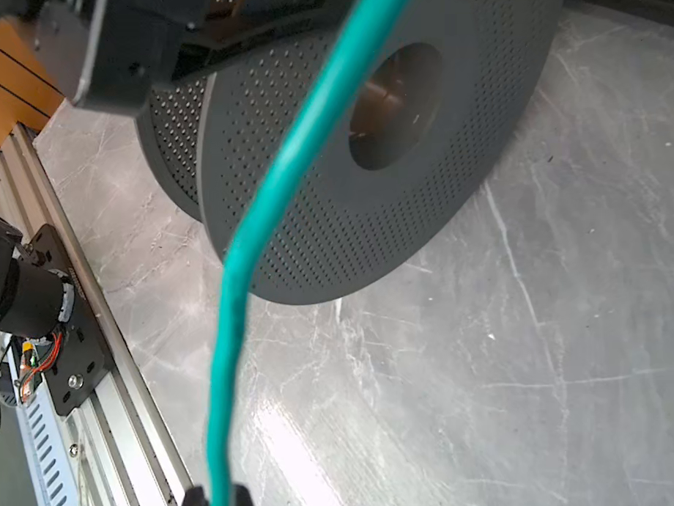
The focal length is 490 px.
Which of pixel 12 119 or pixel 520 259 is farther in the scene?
pixel 12 119

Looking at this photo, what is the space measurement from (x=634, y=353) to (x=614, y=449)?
4.1 cm

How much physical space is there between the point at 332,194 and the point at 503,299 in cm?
12.5

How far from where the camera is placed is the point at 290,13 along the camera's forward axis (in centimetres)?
15.0

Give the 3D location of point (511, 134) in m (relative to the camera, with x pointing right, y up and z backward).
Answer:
(0.097, 0.066, -0.322)

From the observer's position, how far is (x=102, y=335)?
1.341ft

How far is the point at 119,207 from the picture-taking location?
452mm

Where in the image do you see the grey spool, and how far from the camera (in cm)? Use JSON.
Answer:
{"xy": [481, 69], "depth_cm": 24.8}

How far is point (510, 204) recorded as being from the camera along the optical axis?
0.310 meters

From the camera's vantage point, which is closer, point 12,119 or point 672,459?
point 672,459

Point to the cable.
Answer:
(291, 146)

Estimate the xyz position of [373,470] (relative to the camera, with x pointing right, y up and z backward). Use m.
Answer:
(0.017, -0.113, -0.294)

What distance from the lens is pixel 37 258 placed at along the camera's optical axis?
46.0 cm

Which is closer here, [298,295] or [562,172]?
[298,295]

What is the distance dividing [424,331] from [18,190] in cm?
51.6

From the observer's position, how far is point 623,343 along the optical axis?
0.272 metres

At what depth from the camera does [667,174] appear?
287mm

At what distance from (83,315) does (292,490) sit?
24.3 centimetres

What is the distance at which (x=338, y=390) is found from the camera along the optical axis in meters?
0.315
